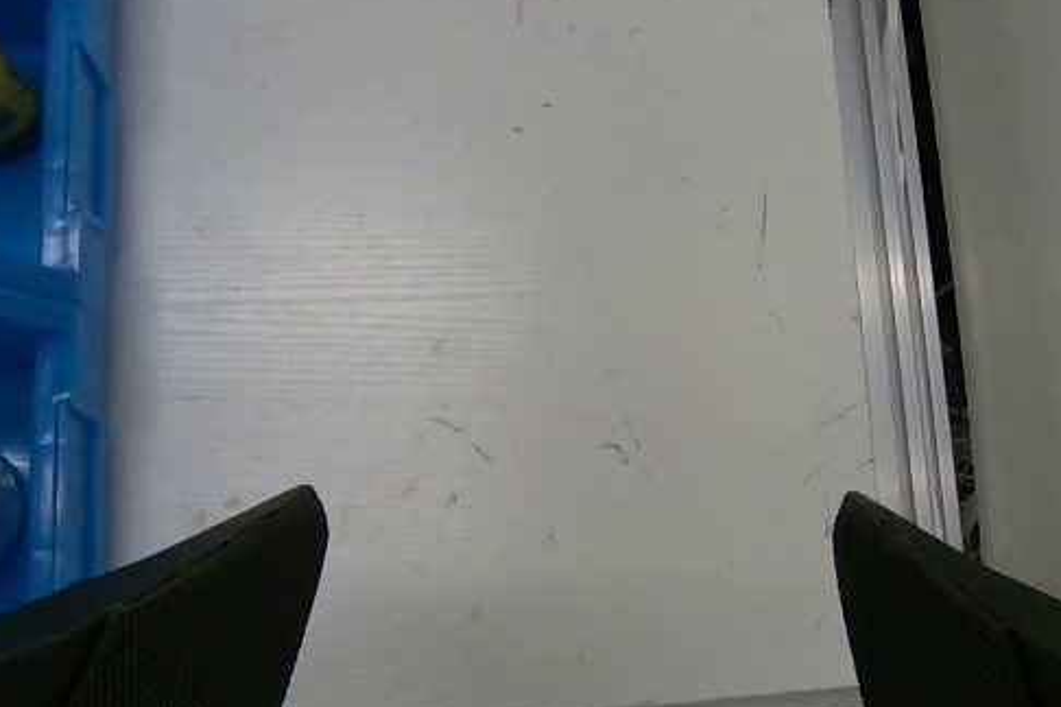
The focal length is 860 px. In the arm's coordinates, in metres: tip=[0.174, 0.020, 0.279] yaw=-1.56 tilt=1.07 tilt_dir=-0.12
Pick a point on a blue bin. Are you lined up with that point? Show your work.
Blue bin: pixel (12, 234)
Going straight down, the gripper lands at: (466, 541)
Error right in the picture ≈ -0.208 m
Error up in the picture ≈ 0.132 m
Picture right, in the arm's axes = (cos(yaw), sin(yaw)) = (cos(-1.56), sin(-1.56)) = (0.011, -1.000)
Picture up, in the arm's axes = (-sin(yaw), cos(yaw)) = (1.000, 0.011)
Move = error right × picture right + error up × picture up = -0.208 × (0.011, -1.000) + 0.132 × (1.000, 0.011) = (0.130, 0.209) m
Target = tip + move = (0.174, 0.020) + (0.130, 0.209) = (0.304, 0.229) m
Distance to move = √(0.130² + 0.209²) = 0.246 m
Lined up (within 0.02 m)? 0.246 ≥ 0.02, so no
